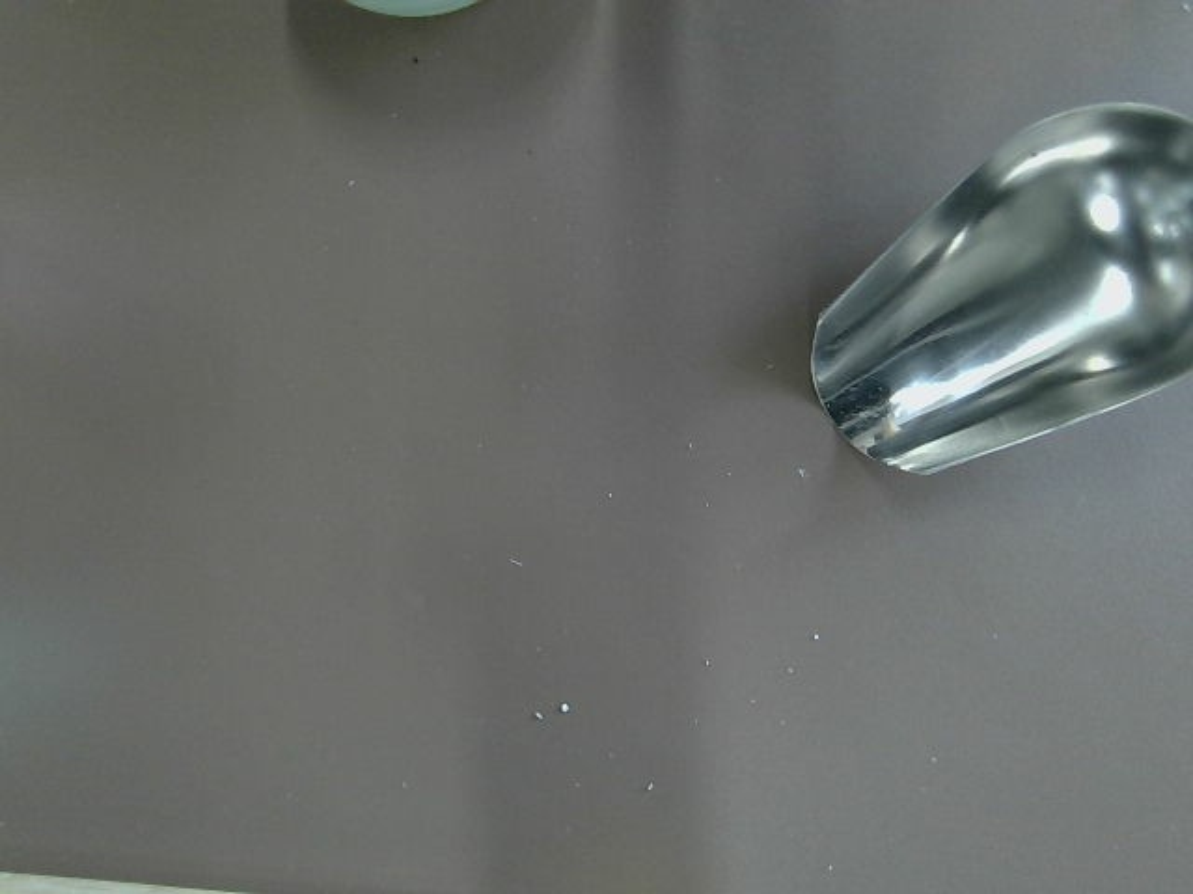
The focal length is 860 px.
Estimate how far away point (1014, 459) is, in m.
0.321
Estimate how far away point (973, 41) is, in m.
0.329
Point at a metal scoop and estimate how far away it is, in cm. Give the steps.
Location: (1016, 287)
Edges: (972, 173), (1066, 426)
Size in the image = sqrt((1066 - 972)^2 + (426 - 173)^2) = 270 px
Real size ≈ 9.3 cm
Distance = focal length * real size / size in the image = 860 * 9.3 / 270 = 29.6 cm
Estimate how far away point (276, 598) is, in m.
0.362
